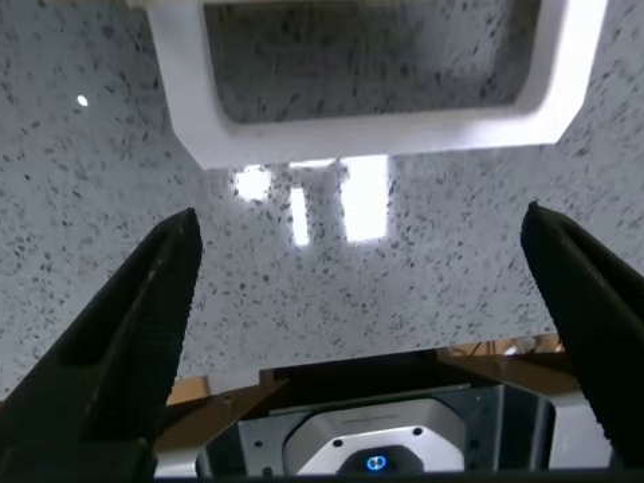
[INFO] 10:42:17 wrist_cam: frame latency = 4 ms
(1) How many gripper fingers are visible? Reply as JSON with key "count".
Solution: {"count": 2}
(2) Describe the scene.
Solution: A glossy grey speckled surface fills most of the view, with a white frame-like object at the top and bright light reflections below it. Two dark gripper fingers reach in from the left and right. At the bottom is a silver and black device with a glowing blue light, in front of a dark gap and some brown material.
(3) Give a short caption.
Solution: Gripper over a speckled countertop
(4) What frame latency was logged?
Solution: 4 ms
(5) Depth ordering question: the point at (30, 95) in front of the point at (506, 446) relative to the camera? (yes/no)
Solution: Yes
